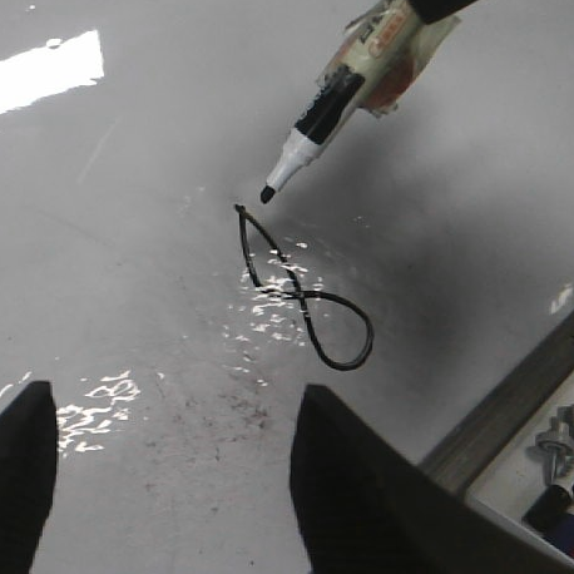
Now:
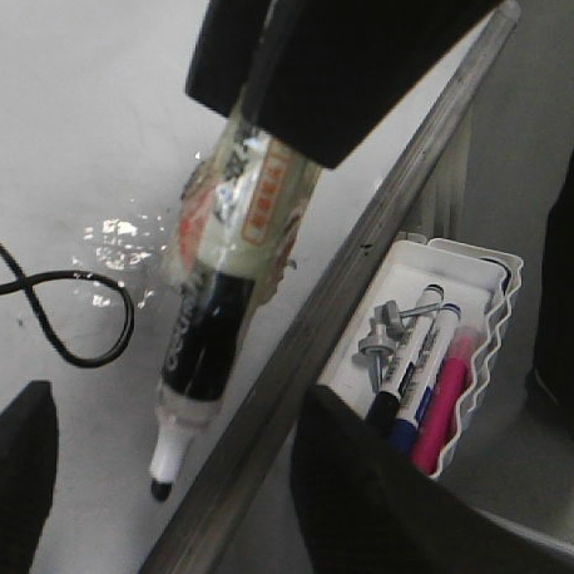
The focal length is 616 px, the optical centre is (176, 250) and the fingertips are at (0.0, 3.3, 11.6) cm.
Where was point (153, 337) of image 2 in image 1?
[387, 361]
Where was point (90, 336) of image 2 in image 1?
[340, 345]
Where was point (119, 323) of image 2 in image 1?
[361, 342]
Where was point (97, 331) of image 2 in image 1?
[345, 343]
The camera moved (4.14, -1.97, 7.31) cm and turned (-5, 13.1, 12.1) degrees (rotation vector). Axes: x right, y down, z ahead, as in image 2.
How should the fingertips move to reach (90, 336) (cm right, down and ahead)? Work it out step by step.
Match in image 1: (340, 345)
Lens distortion: small
Without the rotation = (340, 345) rotated by (5, -13.1, -12.1) degrees = (206, 268)
Parallax in x = 206 - 90 = 116 px
Pixels from centre = 206 - 176 = 30 px
Depth = (focal length * move right - pixels from centre * move ahead) / parallax = (616 * 4.14 - 30 * 7.31) / 116 = (2550.24 - 219.3) / 116 = 2330.94 / 116 = 20.1 cm
Right of the camera = (x - centre x) * depth / focal length = (90 - 176) * 20.1 / 616 = -2.8 cm
Down from the camera = (y - centre y) * depth / focal length = (336 - 250) * 20.1 / 616 = 2.8 cm
From the fingertips = (right, down, depth) - fingertips = (-2.8, 2.8, 20.1) - (0.0, 3.3, 11.6) = (-2.8, -0.5, 8.5) cm
Would the fingertips close on that exact spot? no
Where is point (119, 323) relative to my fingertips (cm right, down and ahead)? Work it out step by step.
Match in image 1: (361, 342)
Lens distortion: small
Without the rotation = (361, 342) rotated by (5, -13.1, -12.1) degrees = (224, 261)
Parallax in x = 224 - 119 = 105 px
Pixels from centre = 224 - 176 = 48 px
Depth = (focal length * move right - pixels from centre * move ahead) / parallax = (616 * 4.14 - 48 * 7.31) / 105 = (2550.24 - 350.88) / 105 = 2199.36 / 105 = 20.9 cm
Right of the camera = (x - centre x) * depth / focal length = (119 - 176) * 20.9 / 616 = -1.9 cm
Down from the camera = (y - centre y) * depth / focal length = (323 - 250) * 20.9 / 616 = 2.5 cm
From the fingertips = (right, down, depth) - fingertips = (-1.9, 2.5, 20.9) - (0.0, 3.3, 11.6) = (-1.9, -0.8, 9.3) cm
Would the fingertips close on that exact spot? no
